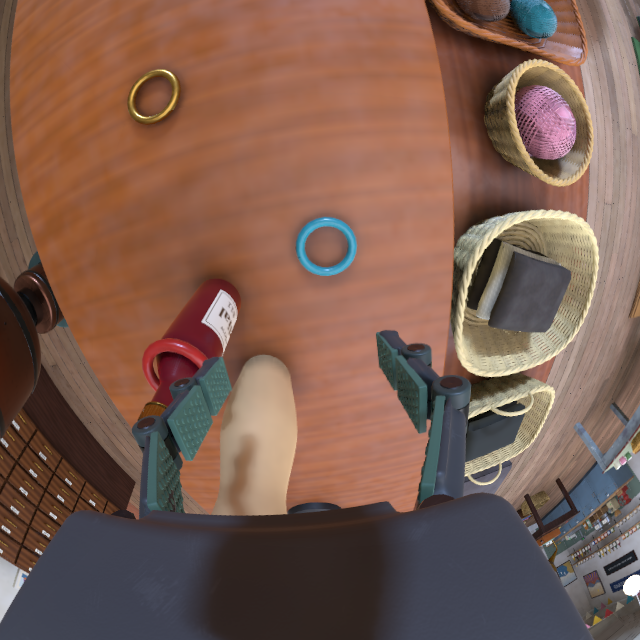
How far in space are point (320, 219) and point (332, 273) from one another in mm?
74

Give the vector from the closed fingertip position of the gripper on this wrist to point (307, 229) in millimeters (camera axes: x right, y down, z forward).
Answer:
(-4, -143, 180)

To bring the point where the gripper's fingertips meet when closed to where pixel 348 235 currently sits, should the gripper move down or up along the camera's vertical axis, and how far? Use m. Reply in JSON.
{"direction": "up", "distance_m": 0.138}

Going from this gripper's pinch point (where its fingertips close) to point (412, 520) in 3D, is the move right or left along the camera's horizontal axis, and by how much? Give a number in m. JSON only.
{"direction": "right", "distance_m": 0.026}

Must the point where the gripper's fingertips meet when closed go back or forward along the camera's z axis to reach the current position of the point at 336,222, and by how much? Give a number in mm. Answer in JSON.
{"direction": "forward", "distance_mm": 178}

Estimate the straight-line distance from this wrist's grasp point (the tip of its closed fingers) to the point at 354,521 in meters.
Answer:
0.127

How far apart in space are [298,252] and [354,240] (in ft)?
0.240

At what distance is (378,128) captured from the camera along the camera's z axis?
11.72 inches

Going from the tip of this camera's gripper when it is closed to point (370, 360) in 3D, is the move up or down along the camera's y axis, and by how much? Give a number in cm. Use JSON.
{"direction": "down", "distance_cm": 3.6}

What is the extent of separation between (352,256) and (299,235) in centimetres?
7.4

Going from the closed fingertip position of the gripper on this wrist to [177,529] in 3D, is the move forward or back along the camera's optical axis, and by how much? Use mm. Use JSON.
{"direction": "back", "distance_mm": 129}

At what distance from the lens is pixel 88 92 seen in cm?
22.3

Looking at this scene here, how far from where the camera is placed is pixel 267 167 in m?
0.316

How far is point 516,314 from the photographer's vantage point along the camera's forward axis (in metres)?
0.485

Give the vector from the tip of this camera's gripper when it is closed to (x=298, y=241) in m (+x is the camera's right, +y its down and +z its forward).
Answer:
(-0.015, -0.130, 0.188)

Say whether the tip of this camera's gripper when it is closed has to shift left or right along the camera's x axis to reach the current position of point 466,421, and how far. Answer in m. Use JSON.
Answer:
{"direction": "right", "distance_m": 0.070}

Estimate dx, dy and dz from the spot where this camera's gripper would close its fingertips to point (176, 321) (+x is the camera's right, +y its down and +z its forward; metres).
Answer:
(-0.138, -0.029, 0.110)

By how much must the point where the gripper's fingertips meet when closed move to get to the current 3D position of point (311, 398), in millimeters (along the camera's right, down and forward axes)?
(-3, 109, 335)

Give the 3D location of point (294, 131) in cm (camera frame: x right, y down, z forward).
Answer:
(-3.1, -22.6, 29.6)

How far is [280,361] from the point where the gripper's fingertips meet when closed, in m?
0.295
